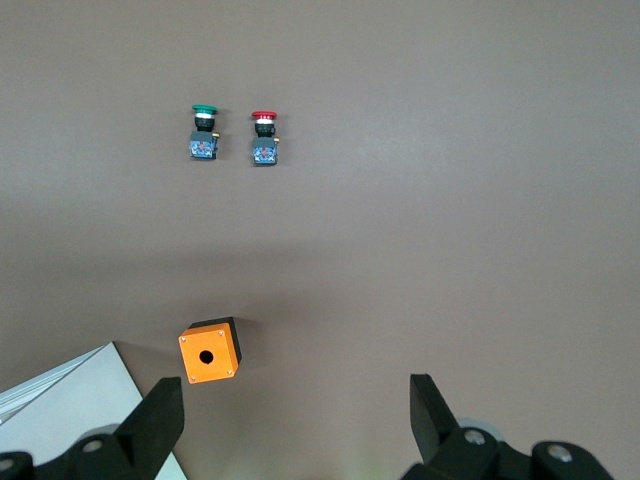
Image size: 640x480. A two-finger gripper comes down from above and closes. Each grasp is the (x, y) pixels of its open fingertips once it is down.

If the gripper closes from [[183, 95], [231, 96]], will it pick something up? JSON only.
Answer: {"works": false, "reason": "misses"}

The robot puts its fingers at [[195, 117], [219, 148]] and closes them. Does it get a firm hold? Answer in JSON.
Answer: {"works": false, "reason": "finger_hits_object"}

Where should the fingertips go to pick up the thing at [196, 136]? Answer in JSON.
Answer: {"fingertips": [[189, 130], [226, 136]]}

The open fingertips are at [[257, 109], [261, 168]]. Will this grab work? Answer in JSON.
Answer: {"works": true}

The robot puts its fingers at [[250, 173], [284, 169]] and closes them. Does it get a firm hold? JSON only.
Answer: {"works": false, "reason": "slips"}

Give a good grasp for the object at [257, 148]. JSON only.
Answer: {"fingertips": [[249, 139], [285, 138]]}

